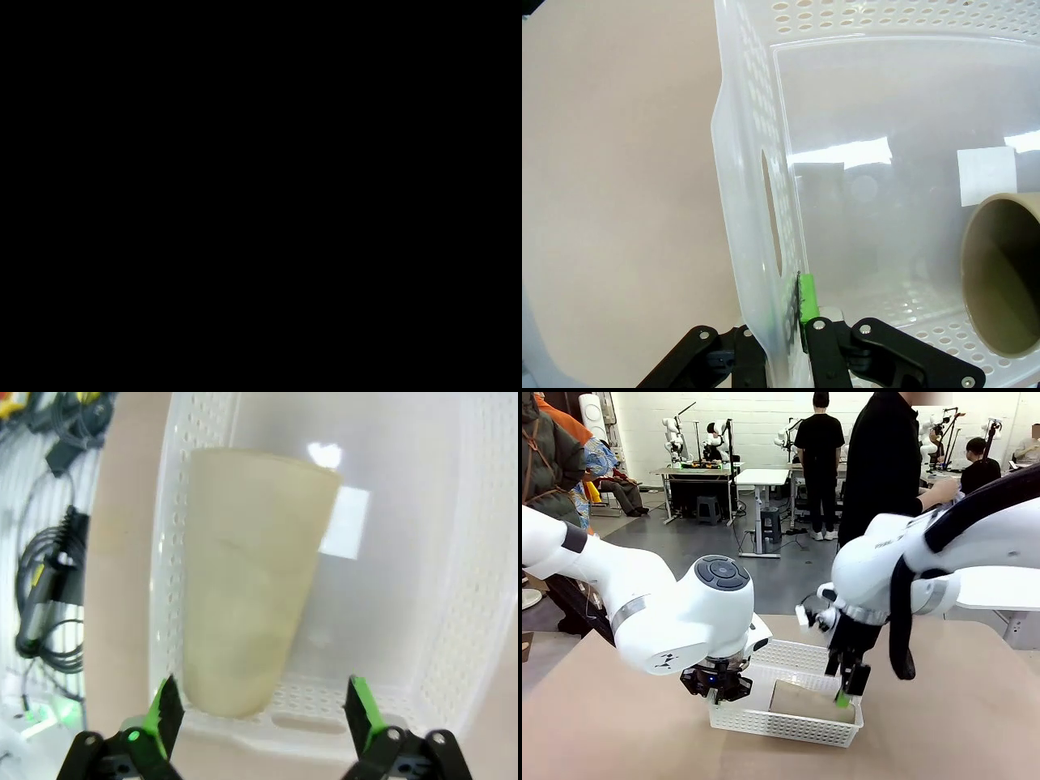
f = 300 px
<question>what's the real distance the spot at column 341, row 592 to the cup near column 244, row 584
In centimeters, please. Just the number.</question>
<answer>11.2</answer>
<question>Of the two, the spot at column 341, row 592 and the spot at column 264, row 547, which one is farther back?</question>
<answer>spot at column 341, row 592</answer>
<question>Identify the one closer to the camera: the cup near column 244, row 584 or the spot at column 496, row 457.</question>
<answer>cup near column 244, row 584</answer>
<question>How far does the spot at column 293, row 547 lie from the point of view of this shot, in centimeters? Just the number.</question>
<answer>14.0</answer>
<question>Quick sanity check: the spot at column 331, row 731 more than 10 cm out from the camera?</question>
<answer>Yes</answer>
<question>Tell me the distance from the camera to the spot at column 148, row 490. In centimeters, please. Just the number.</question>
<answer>24.2</answer>
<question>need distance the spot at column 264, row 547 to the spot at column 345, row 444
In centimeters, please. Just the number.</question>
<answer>14.6</answer>
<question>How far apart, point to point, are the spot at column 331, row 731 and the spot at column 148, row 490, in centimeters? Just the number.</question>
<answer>26.5</answer>
